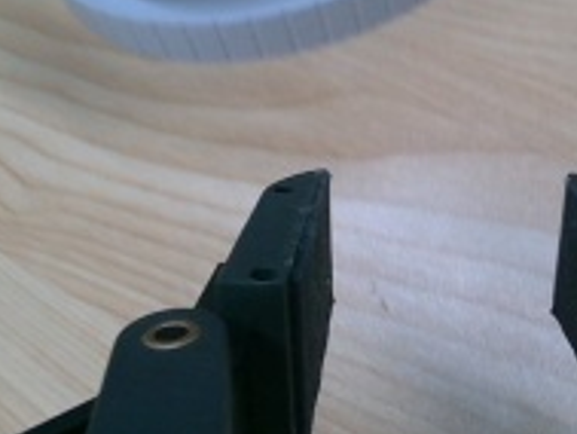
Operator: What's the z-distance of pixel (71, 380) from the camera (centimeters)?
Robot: The camera is 15.8 cm from pixel (71, 380).
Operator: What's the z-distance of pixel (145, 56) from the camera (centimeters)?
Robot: The camera is 21.7 cm from pixel (145, 56).
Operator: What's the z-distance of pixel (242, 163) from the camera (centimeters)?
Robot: The camera is 18.1 cm from pixel (242, 163).
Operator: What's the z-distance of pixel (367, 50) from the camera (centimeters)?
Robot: The camera is 19.3 cm from pixel (367, 50).
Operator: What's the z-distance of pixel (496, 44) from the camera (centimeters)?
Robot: The camera is 18.1 cm from pixel (496, 44).
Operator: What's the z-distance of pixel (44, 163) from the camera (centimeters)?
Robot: The camera is 20.1 cm from pixel (44, 163).
